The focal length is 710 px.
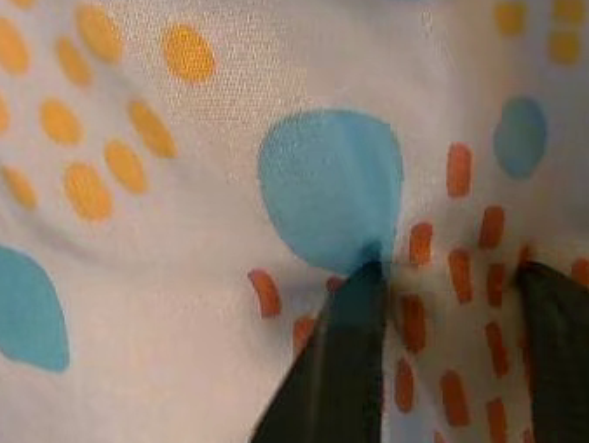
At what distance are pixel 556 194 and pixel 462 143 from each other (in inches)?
0.79

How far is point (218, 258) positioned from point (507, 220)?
4.4 cm

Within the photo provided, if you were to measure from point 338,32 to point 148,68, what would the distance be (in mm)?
26

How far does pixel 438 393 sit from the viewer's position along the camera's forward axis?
0.348 feet

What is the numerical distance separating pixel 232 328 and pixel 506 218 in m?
0.046

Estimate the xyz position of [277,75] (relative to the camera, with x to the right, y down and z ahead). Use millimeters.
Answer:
(-2, -18, 91)

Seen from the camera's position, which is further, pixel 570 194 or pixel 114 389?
pixel 114 389

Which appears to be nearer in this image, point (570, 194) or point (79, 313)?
point (570, 194)

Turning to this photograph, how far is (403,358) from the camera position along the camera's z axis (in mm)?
105

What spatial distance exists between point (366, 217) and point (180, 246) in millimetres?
29

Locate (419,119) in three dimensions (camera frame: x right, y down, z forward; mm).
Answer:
(16, -13, 90)

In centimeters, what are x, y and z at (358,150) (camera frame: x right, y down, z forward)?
(0.9, -0.9, 9.4)

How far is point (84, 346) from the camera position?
0.410 ft

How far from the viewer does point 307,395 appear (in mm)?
81

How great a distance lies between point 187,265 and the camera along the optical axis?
112 mm

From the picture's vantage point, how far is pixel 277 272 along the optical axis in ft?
0.358

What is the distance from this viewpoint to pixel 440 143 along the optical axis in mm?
91

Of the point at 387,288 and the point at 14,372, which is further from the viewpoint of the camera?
the point at 14,372

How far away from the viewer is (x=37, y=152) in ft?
0.357

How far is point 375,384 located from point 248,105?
0.128 ft

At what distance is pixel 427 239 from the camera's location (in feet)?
0.331
